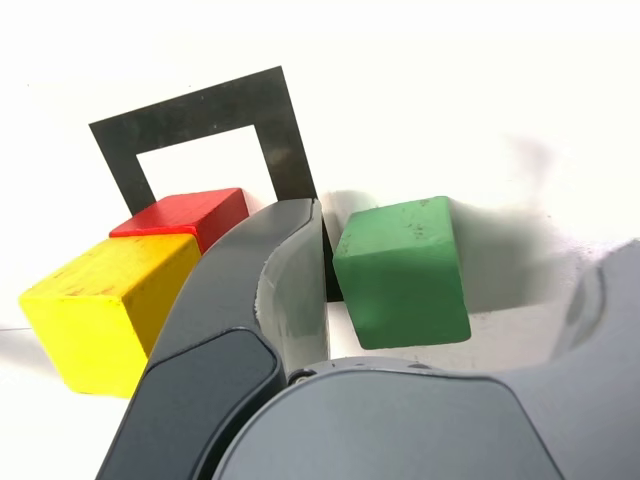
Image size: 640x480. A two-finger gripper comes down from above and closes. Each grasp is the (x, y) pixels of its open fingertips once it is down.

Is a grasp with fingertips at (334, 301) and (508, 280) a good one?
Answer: Yes

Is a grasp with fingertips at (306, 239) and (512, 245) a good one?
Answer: Yes

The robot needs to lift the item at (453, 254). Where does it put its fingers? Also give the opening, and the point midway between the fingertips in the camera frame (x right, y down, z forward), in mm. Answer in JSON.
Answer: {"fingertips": [[309, 278], [526, 241]], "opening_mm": 87, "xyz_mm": [36, 8, 157]}

